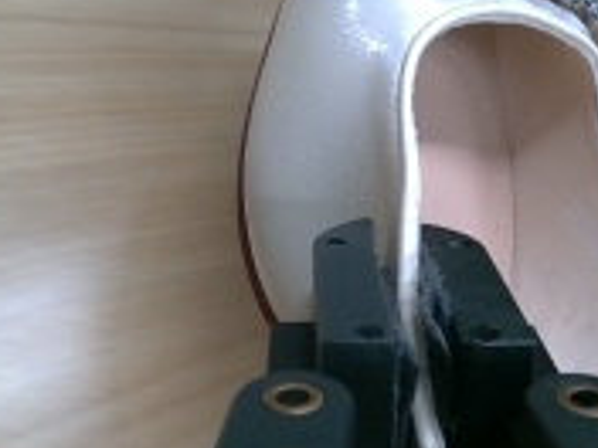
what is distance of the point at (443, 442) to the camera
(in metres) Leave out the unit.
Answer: 0.083
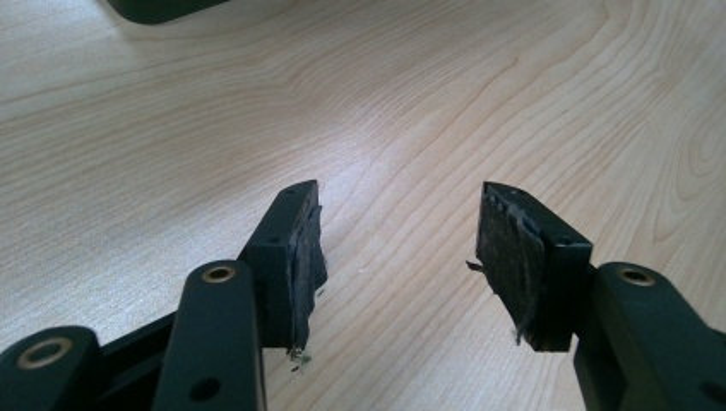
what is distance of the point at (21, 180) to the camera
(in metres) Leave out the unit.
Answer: 0.116
